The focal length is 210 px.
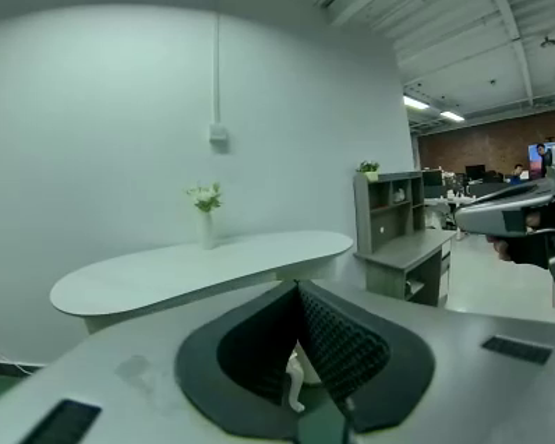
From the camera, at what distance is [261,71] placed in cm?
108.6

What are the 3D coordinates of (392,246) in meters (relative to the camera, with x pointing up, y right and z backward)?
(-0.226, 0.929, -1.599)

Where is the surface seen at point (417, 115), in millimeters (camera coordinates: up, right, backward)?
(2393, 3313, -3895)

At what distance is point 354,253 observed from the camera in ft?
5.23

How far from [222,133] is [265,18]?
919 mm

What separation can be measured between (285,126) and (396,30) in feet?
6.06

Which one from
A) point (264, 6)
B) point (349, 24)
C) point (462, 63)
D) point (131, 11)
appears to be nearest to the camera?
point (131, 11)

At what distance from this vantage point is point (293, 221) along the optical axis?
52.23 inches

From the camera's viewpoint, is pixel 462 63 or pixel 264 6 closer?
pixel 264 6

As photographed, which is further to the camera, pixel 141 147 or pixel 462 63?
pixel 462 63

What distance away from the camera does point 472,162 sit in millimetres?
4205

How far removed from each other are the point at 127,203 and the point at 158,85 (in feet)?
2.03

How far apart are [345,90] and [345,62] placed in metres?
0.27

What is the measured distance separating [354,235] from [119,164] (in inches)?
62.33

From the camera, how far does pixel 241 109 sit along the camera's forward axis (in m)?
1.08

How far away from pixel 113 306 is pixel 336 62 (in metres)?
1.92

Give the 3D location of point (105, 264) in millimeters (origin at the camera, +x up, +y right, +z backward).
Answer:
(-209, -726, -778)

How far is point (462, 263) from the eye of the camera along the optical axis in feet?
7.91

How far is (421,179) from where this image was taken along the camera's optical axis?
1.76 meters

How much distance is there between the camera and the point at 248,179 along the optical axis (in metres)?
1.17

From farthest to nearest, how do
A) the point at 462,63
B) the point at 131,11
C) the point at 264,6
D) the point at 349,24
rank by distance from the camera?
the point at 462,63 → the point at 349,24 → the point at 264,6 → the point at 131,11

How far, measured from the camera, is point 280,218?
1287mm

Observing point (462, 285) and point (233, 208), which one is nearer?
point (233, 208)
